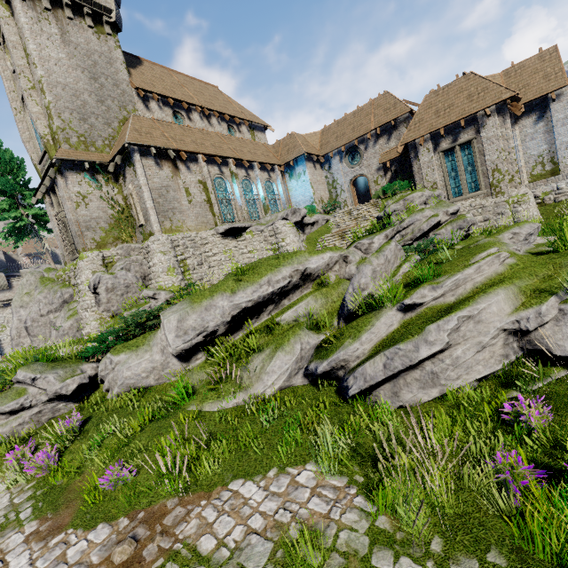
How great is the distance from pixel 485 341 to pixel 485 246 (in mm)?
3174

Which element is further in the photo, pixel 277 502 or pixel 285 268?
pixel 285 268

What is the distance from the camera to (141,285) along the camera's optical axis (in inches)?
694

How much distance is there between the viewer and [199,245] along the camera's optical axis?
20.0m

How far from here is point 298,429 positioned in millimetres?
6008

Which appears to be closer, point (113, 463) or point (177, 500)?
point (177, 500)

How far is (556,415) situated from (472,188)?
19576mm

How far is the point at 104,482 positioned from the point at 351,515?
5.02 meters

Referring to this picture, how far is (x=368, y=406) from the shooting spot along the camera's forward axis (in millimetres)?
6484

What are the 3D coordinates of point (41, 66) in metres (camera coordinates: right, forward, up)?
(-14.86, 17.39, 13.34)

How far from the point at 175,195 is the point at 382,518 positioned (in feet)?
66.8

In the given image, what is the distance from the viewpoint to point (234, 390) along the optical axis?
8.09 meters

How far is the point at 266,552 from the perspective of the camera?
385cm

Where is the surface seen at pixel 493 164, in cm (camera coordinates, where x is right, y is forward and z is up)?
(1371, 1862, 783)

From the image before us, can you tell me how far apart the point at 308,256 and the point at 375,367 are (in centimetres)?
535

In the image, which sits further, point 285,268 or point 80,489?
point 285,268

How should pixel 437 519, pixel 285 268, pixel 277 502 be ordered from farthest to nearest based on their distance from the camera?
1. pixel 285 268
2. pixel 277 502
3. pixel 437 519

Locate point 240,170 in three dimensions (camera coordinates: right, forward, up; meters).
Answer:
(-3.82, 24.72, 9.85)

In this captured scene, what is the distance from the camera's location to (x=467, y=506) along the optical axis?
12.6ft

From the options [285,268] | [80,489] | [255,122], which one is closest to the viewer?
[80,489]

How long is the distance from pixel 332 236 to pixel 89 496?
19485 millimetres

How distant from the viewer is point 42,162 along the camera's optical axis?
19.8 metres

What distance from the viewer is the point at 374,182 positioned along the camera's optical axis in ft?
86.9
